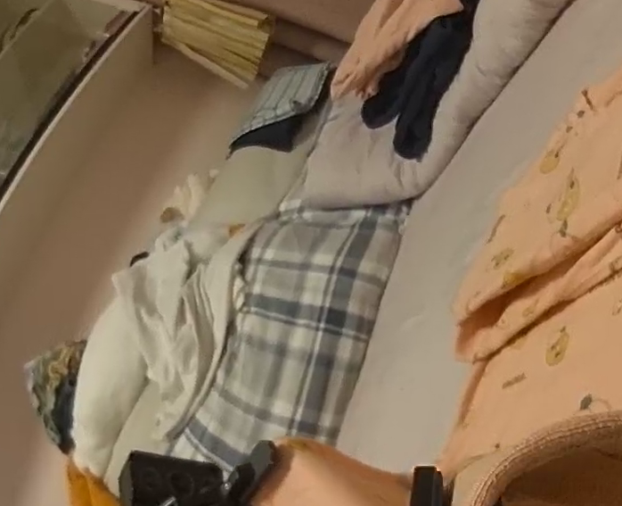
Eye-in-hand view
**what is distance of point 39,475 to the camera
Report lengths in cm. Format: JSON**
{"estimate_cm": 116.9}

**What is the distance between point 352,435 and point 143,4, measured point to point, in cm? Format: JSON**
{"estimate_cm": 135.5}

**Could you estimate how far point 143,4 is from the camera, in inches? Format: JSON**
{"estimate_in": 57.7}

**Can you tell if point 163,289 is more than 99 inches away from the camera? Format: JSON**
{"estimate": false}

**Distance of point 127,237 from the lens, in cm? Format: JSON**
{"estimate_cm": 141.1}

